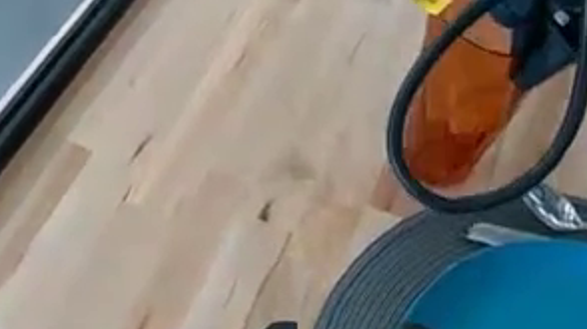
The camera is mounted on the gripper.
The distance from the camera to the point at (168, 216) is 19.7in.
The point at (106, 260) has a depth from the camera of 18.6in.
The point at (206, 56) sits 23.8in from the camera.
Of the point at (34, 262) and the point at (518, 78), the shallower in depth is the point at (518, 78).
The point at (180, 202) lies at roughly 20.0in from the camera.
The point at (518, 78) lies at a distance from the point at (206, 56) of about 11.7in.
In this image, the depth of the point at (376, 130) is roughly 22.3in.
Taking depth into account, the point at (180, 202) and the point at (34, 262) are 4.6in apart.
